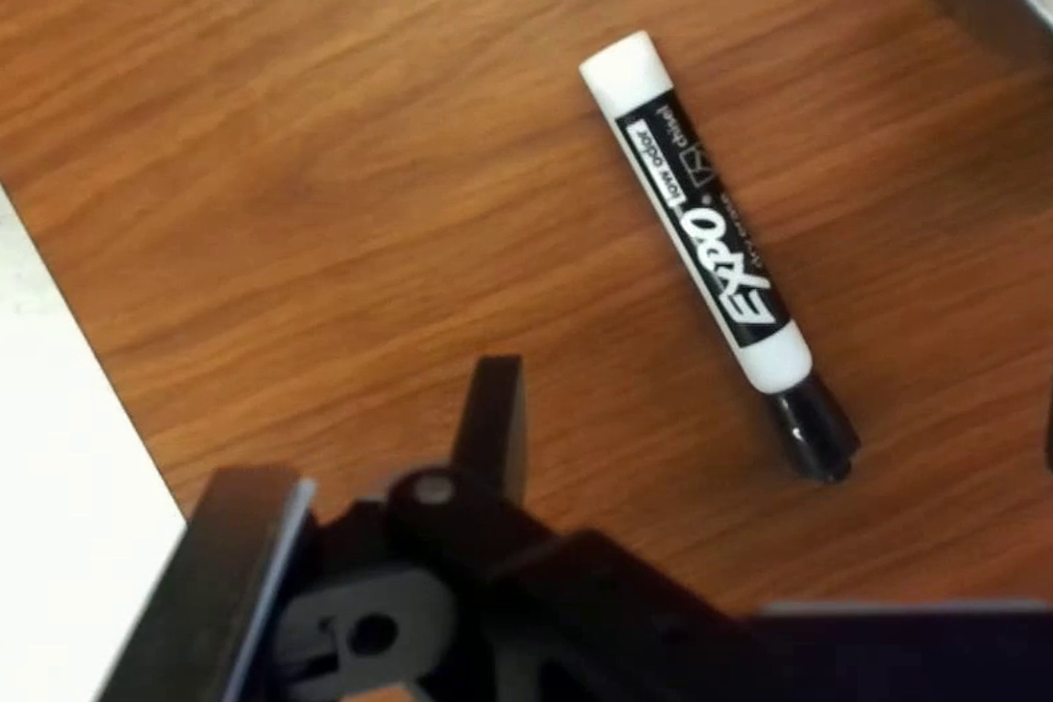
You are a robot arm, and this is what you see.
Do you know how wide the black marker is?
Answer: 16 mm.
